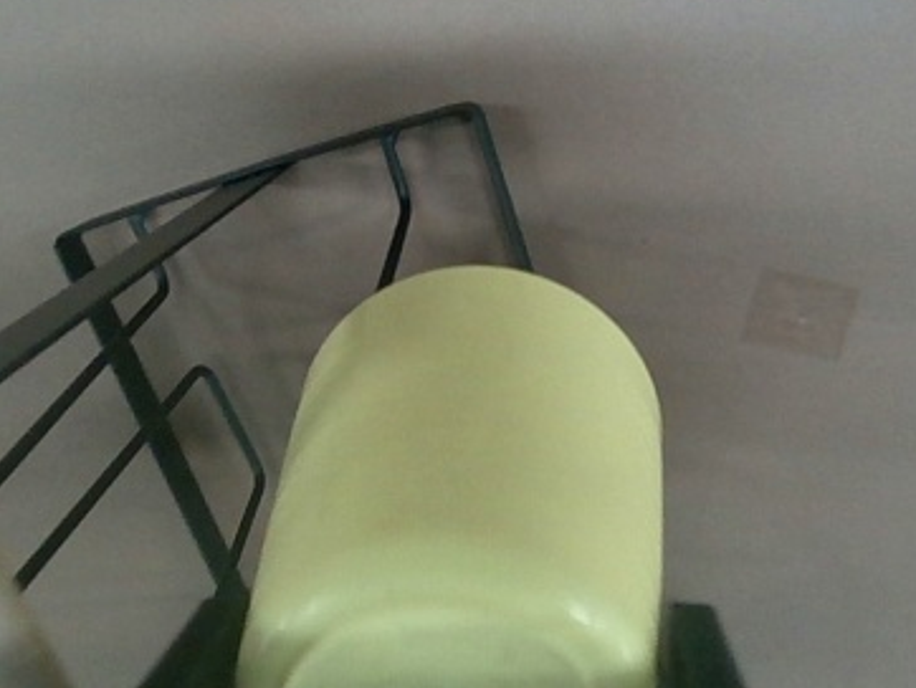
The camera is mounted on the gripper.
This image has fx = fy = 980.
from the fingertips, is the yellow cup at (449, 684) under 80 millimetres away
Yep
